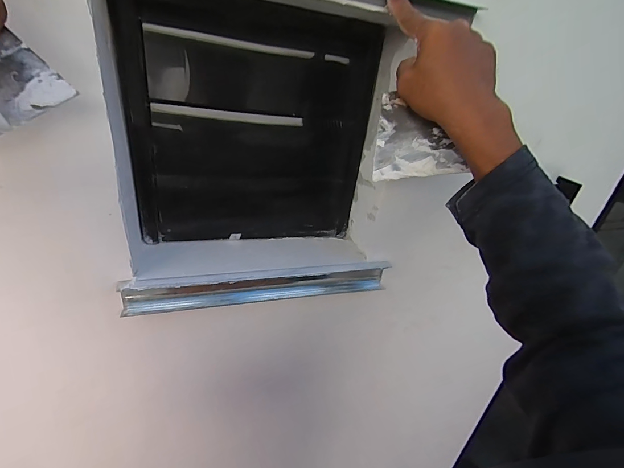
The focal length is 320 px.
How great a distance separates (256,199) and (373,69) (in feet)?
0.90

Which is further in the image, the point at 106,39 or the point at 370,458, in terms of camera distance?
the point at 370,458

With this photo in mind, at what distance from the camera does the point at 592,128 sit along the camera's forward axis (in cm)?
53.5

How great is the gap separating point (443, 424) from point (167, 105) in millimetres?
749

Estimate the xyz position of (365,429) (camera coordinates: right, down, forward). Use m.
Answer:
(0.121, 0.440, 0.726)

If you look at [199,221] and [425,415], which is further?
[425,415]

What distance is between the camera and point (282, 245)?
55.6 cm

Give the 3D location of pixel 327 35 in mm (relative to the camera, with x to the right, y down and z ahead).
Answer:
(24, -322, 523)

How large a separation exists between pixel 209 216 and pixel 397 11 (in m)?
0.38

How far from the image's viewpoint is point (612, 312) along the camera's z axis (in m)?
0.28

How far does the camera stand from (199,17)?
0.54 m

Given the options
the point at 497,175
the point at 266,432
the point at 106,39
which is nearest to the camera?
the point at 497,175

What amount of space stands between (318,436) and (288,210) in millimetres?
545

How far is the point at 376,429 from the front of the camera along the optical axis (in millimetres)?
721

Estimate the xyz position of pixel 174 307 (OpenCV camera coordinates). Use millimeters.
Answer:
(-191, 103, 449)

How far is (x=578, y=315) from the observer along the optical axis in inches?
11.61

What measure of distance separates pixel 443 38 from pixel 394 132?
95mm

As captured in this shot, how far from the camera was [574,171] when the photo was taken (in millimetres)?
645

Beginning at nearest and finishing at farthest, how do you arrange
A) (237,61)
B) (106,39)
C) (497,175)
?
(497,175)
(106,39)
(237,61)

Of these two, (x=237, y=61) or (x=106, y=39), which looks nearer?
(x=106, y=39)

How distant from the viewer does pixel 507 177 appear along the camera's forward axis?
288 millimetres

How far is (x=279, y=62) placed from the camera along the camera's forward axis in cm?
59.4

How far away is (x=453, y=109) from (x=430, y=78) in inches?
1.51
